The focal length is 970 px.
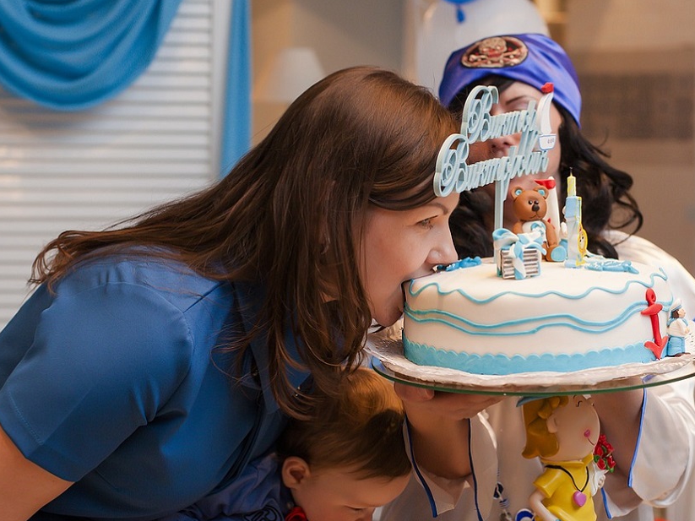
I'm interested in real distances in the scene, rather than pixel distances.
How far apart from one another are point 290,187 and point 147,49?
2.29 meters

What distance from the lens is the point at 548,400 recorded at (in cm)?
145

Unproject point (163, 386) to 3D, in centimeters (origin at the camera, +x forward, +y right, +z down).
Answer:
(131, -24, 17)

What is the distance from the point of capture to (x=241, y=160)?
4.91 feet

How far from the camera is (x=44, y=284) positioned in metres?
1.47

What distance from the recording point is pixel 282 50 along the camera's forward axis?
404cm

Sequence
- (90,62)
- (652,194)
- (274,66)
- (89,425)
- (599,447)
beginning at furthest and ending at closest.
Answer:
(652,194), (274,66), (90,62), (599,447), (89,425)

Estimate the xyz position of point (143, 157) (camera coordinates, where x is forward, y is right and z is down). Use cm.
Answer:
(359, -74, -38)

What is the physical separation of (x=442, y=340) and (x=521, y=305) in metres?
0.13

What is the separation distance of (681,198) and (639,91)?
0.72m

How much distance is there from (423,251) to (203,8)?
2.37m

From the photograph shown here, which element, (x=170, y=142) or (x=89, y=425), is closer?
(x=89, y=425)

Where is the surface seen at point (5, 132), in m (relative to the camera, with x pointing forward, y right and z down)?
(3.51, -1.21, -0.45)

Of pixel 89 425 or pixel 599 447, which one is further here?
pixel 599 447

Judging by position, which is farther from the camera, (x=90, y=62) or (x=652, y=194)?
(x=652, y=194)

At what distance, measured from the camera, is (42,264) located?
1.58 meters

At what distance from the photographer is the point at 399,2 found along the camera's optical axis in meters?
3.81

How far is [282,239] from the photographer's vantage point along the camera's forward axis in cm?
136

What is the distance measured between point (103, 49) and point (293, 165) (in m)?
2.22

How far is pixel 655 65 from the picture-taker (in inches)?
233

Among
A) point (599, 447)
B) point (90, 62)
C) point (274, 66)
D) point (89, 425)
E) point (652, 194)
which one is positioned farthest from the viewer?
point (652, 194)

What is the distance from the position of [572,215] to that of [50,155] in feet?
8.12

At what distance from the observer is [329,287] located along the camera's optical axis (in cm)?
137
